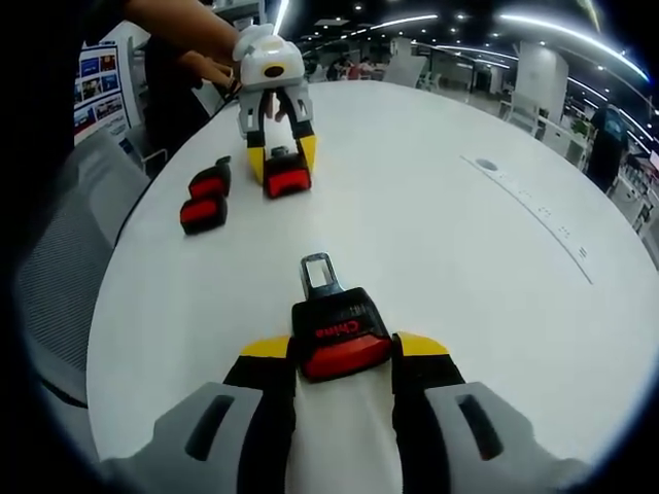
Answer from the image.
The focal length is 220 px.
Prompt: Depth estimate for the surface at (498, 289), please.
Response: Estimated at 13.9 cm.

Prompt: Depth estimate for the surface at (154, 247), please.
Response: Estimated at 19.3 cm.

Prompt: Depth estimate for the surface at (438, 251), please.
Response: Estimated at 17.2 cm.

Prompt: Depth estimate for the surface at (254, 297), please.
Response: Estimated at 14.8 cm.

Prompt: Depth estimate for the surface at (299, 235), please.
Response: Estimated at 19.3 cm.

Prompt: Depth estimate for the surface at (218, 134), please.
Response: Estimated at 51.7 cm.

